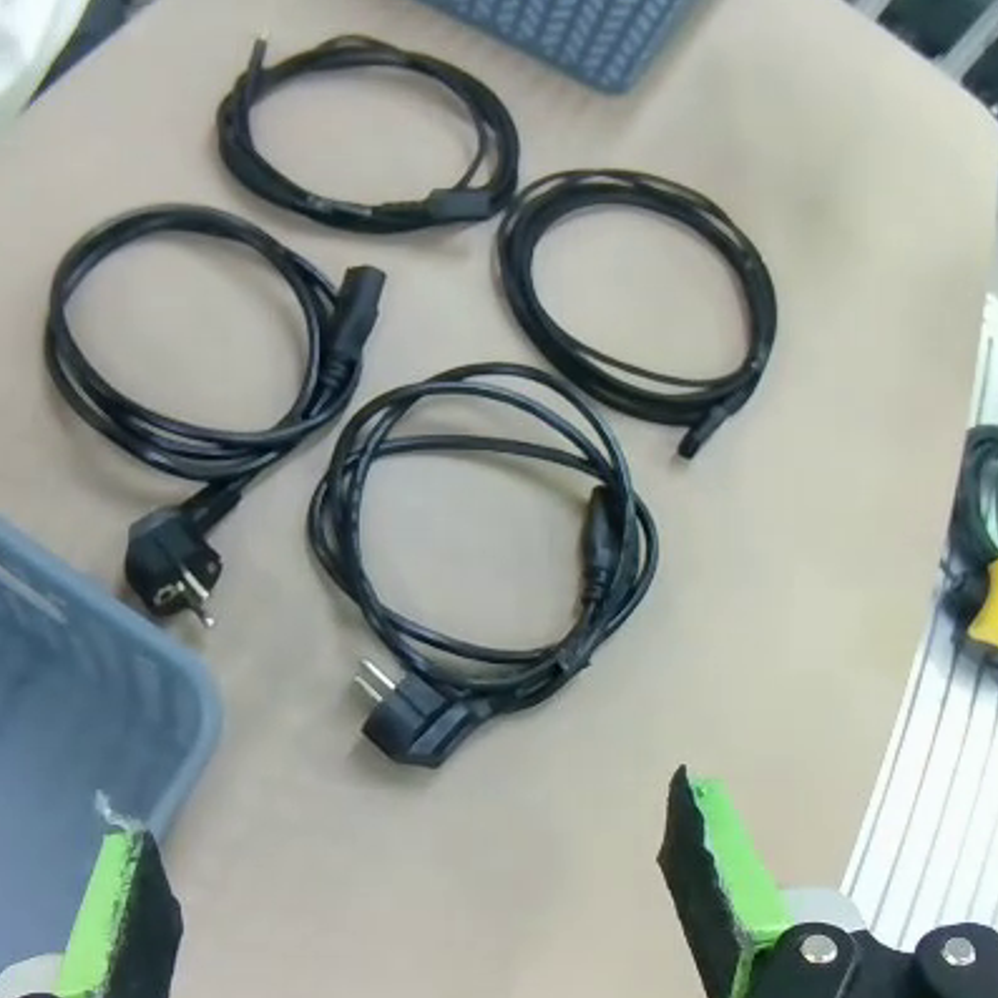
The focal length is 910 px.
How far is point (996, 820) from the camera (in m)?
0.618
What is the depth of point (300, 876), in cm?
36.6
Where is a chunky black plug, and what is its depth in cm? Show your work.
Position in the image: (418, 725)
Edge pixels: (397, 759), (428, 683)
Apparent size = √((428 − 397)² + (759 − 683)²) = 82 px
Actual size ≈ 3.4 cm
Distance from the camera = focal length × actual size / apparent size = 910 × 3.4 / 82 = 37.7 cm
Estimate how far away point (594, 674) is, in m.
0.418
